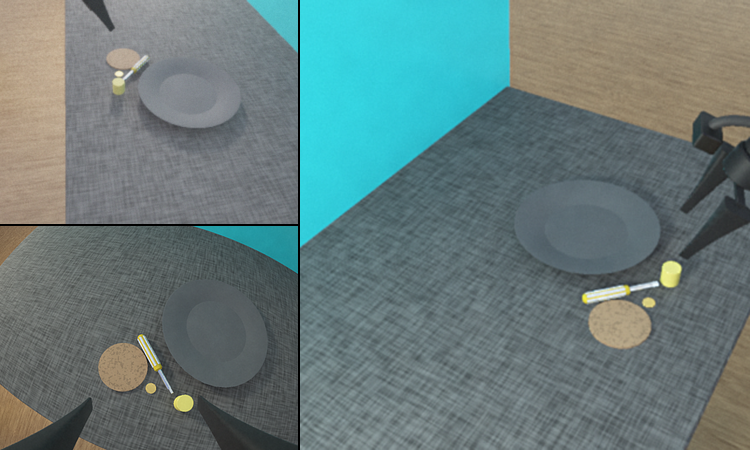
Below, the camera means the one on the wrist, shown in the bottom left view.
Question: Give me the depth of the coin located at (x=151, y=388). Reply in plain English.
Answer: From the lens, the coin located at (x=151, y=388) is about 0.31 metres away.

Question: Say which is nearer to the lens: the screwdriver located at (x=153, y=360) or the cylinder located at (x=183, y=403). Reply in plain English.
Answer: The nearer to the camera, of the screwdriver located at (x=153, y=360) and the cylinder located at (x=183, y=403), is the cylinder.

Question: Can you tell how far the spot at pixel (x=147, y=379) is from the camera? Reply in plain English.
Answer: As far as I can tell, the spot at pixel (x=147, y=379) is 0.31 metres from the camera.

